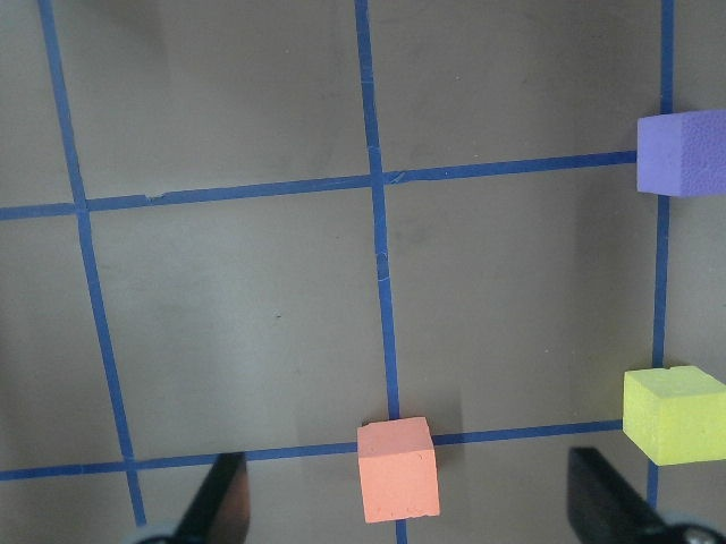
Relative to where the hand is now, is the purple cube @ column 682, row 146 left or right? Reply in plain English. With the gripper as reference, the purple cube @ column 682, row 146 sits to the right.
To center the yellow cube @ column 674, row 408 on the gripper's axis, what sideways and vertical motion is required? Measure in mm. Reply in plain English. Aligning the claw with the yellow cube @ column 674, row 408 in the gripper frame takes 230 millimeters right and 77 millimeters down.
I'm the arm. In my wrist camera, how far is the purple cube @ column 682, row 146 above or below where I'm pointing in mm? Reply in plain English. From the hand camera's perspective, the purple cube @ column 682, row 146 is offset from the gripper centerline by 122 millimeters up.
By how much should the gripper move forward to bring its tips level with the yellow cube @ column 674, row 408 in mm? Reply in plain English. Depth-wise, along the approach, the yellow cube @ column 674, row 408 lies in front of the fingers by 247 millimeters.
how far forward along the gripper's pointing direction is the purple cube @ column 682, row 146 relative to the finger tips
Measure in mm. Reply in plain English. Ignoring sideways offset, the purple cube @ column 682, row 146 is ahead of the fingertips along the gripper's pointing direction by 225 millimeters.
